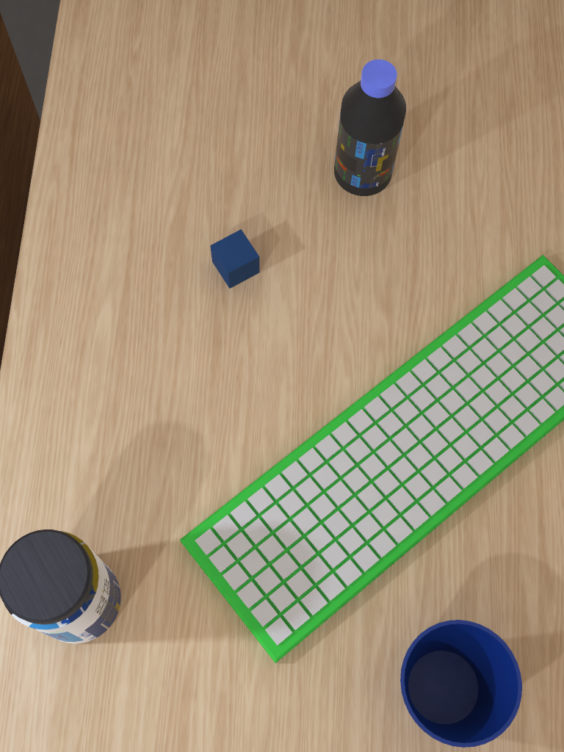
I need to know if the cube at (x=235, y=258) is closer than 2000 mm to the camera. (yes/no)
yes
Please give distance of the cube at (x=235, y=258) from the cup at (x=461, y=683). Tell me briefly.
Roughly 420 mm.
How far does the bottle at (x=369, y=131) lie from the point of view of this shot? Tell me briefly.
864 mm from the camera.
